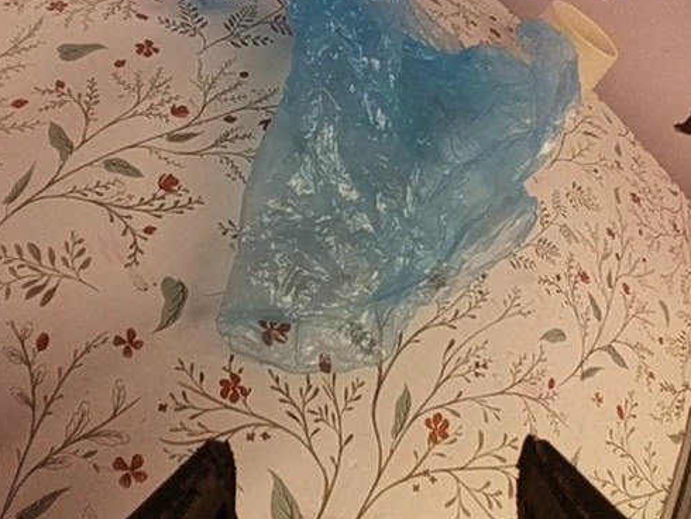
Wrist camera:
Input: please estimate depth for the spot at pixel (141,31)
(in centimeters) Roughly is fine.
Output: approximately 28 centimeters
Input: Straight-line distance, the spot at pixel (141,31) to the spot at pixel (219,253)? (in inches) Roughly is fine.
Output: approximately 7 inches
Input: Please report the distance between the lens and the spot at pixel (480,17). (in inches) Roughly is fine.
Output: approximately 20 inches
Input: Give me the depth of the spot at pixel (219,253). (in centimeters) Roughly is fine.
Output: approximately 23 centimeters
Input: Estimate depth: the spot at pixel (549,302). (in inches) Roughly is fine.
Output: approximately 12 inches
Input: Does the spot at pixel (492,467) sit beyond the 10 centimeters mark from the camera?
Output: yes
